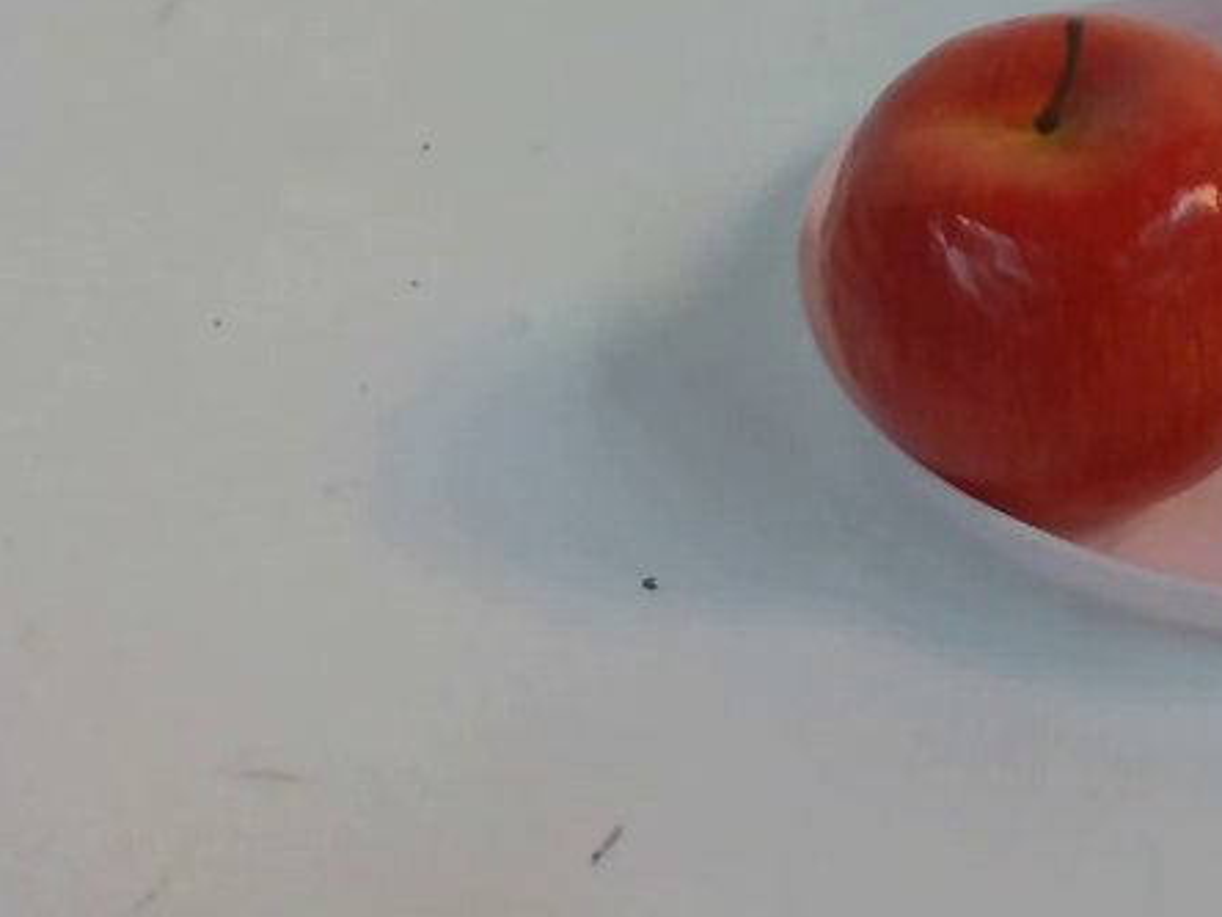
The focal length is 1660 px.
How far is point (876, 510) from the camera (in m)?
0.297
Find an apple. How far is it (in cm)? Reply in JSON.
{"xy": [1072, 235], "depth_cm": 23.7}
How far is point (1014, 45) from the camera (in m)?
0.265
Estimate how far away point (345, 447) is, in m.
0.320
